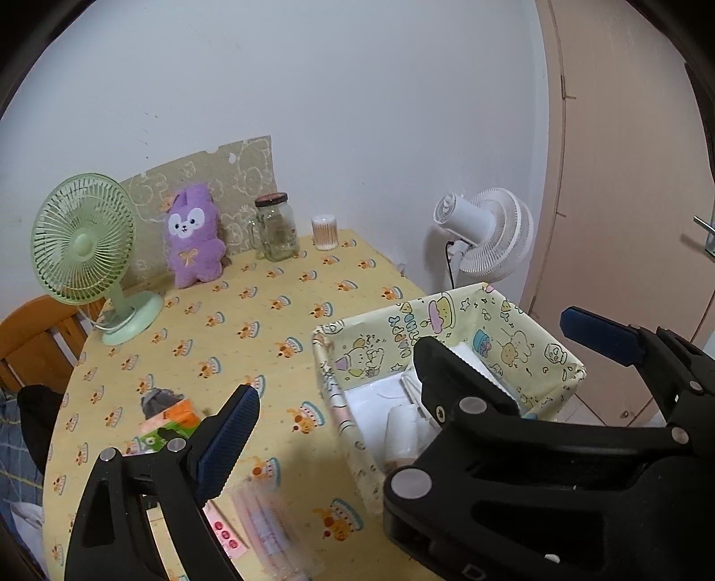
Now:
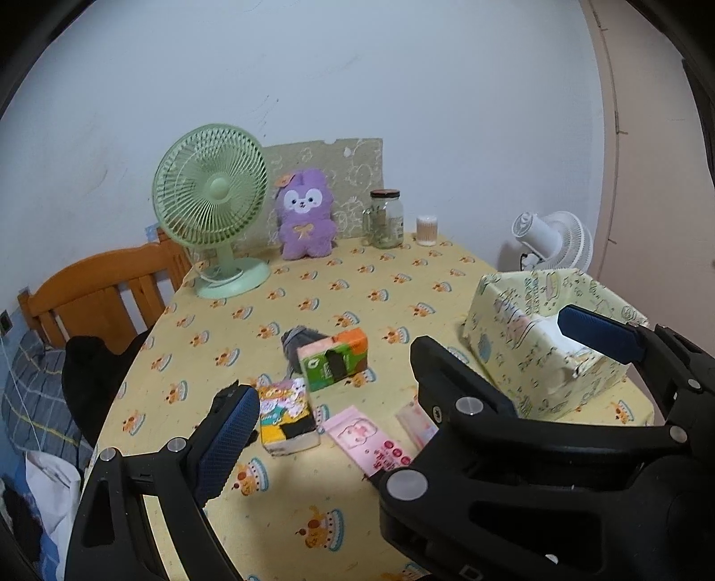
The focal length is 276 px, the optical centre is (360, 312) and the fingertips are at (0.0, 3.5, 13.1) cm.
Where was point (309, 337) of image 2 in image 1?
[160, 402]
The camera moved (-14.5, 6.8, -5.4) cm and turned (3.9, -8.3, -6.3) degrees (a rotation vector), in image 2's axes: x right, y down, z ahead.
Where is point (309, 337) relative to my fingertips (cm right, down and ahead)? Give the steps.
Match in image 1: (160, 402)
Lens distortion: too large to triangulate
Estimated depth ≈ 32.2 cm
Right of the camera = (x − centre x) × depth ÷ focal length = (309 − 360) × 32.2 ÷ 276 = -6.0 cm
Down from the camera = (y − centre y) × depth ÷ focal length = (337 − 312) × 32.2 ÷ 276 = 2.9 cm
From the fingertips = (right, down, depth) − fingertips = (-6.0, 2.9, 32.2) − (0.0, 3.5, 13.1) = (-6.0, -0.6, 19.1) cm
Between the fingers? no
